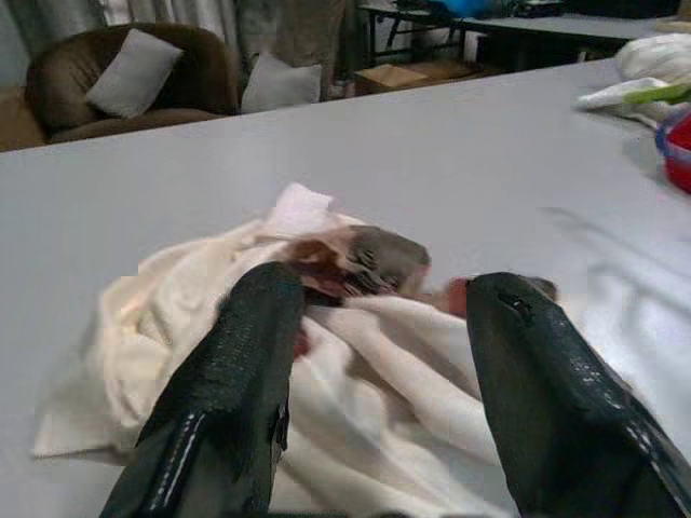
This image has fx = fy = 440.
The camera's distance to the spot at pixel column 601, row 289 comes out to 27.2 cm.
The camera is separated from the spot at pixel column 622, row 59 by 64.1 cm.
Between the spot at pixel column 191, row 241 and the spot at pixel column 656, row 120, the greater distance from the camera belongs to the spot at pixel column 656, row 120.
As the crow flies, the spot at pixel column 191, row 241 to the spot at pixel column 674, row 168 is 42.0 cm.
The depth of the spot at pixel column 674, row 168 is 38.9 cm.
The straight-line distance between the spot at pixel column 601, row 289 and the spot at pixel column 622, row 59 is 54.5 cm.
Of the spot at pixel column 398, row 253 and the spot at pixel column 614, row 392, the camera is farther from the spot at pixel column 398, row 253.
